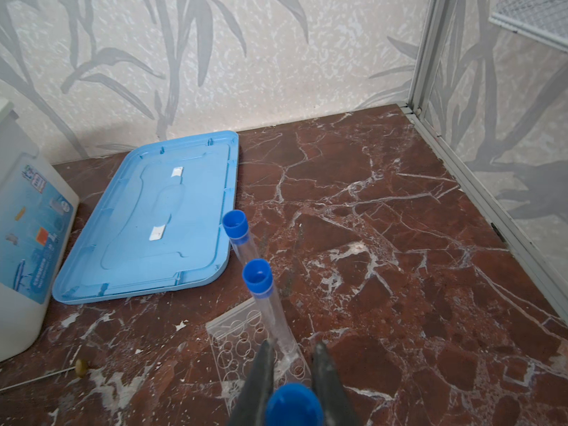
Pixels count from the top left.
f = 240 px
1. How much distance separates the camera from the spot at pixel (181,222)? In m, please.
0.389 metres
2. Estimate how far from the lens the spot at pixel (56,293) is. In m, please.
0.328 metres
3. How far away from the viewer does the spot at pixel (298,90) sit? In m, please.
0.539 metres
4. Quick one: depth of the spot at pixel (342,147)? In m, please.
0.456 metres
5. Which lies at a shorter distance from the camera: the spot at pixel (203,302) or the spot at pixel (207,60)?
The spot at pixel (203,302)
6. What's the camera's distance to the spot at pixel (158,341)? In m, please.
0.282 metres
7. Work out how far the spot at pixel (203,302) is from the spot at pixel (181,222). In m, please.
0.139 metres
